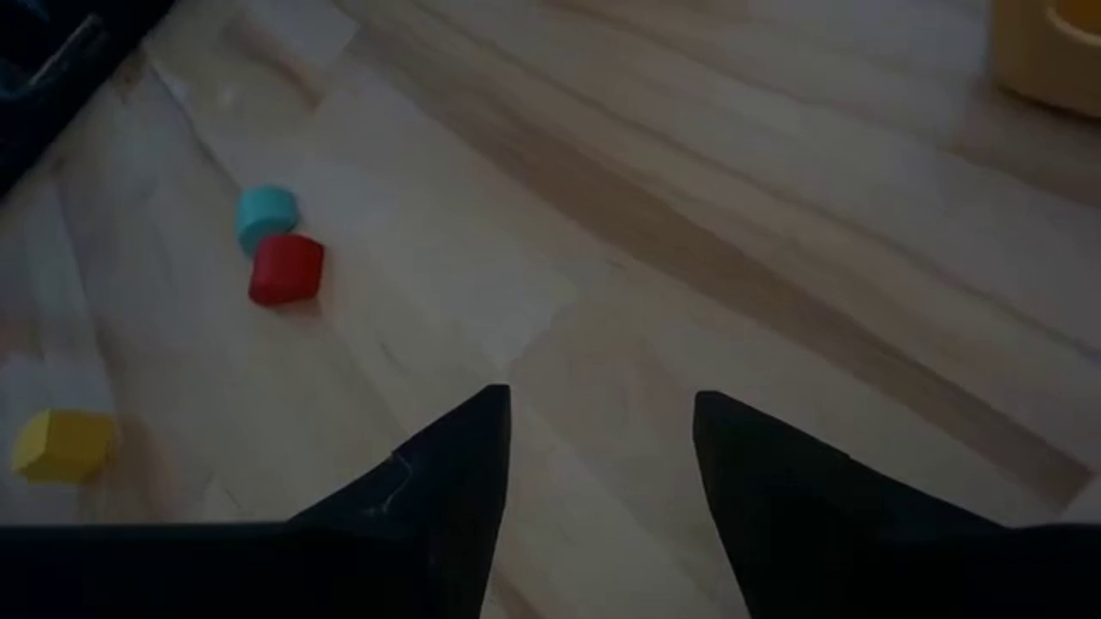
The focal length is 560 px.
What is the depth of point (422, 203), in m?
0.280
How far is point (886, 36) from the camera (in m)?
0.206
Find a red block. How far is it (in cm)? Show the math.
Position in the image: (288, 260)
Edges: (282, 302), (292, 234)
Size in the image = √((292 - 282)² + (302 - 234)²) = 69 px
Actual size ≈ 3.5 cm
Depth = focal length × actual size / size in the image = 560 × 3.5 / 69 = 28.4 cm
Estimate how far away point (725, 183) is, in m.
0.212
